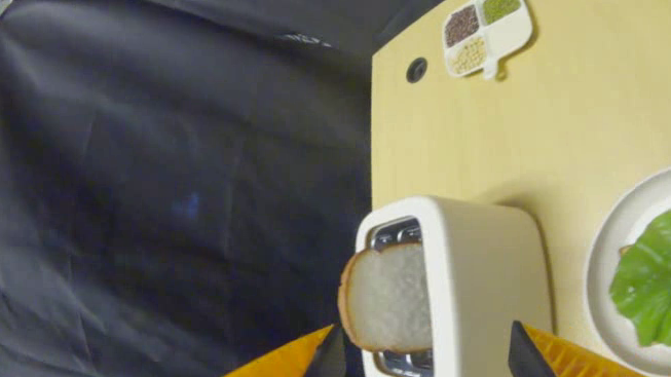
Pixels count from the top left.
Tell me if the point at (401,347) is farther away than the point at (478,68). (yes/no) No
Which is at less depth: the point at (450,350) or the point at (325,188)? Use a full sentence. In the comparison between the point at (450,350) and the point at (325,188), the closer to the camera is the point at (450,350).
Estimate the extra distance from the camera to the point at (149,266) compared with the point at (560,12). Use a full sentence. The extra depth of the point at (149,266) over the point at (560,12) is 316 mm.
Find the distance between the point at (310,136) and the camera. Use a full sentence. Along the camera's viewing axis, the point at (310,136) is 790 mm out.
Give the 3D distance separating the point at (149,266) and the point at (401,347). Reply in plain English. Straight-line distance, the point at (149,266) to the point at (401,347): 611 mm.
